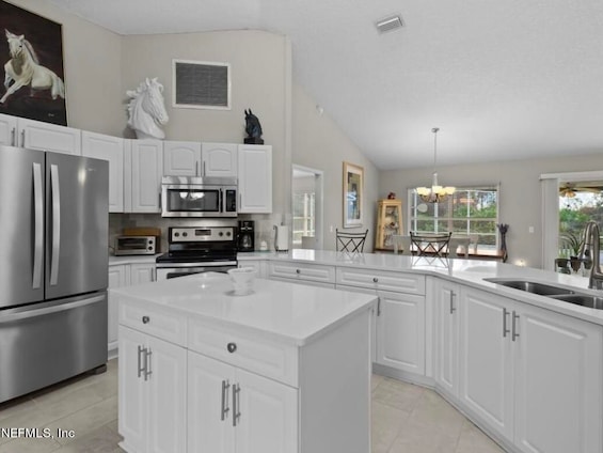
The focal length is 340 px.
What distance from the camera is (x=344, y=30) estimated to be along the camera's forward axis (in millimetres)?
4024

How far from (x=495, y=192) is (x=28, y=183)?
7.83 meters

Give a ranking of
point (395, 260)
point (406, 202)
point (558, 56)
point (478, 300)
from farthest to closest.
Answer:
point (406, 202), point (558, 56), point (395, 260), point (478, 300)

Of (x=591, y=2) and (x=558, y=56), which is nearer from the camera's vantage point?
(x=591, y=2)

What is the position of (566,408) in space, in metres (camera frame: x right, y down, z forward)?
(1.18, 0.81, 1.51)

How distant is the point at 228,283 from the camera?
6.48 ft

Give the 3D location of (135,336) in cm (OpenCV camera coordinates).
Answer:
(-83, 54, 166)

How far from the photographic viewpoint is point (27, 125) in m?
2.68

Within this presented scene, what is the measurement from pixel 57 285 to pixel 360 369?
91.3 inches

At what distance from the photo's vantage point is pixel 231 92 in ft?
13.6

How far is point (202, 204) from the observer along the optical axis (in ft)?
12.1

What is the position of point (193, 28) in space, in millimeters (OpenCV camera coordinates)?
(-1279, -2347, 3986)

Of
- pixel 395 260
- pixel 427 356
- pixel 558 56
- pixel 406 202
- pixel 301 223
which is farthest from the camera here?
pixel 406 202

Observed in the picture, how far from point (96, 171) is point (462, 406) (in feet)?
10.6

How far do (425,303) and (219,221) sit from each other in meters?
2.55

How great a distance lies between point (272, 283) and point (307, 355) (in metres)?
0.85

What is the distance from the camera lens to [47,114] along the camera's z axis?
3.17m

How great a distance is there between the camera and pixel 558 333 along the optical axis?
1.55 metres

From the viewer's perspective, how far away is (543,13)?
3454 millimetres

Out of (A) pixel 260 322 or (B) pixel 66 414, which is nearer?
(A) pixel 260 322

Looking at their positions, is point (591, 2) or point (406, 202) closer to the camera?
point (591, 2)

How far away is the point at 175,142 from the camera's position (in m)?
3.66

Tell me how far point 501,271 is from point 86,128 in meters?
4.13
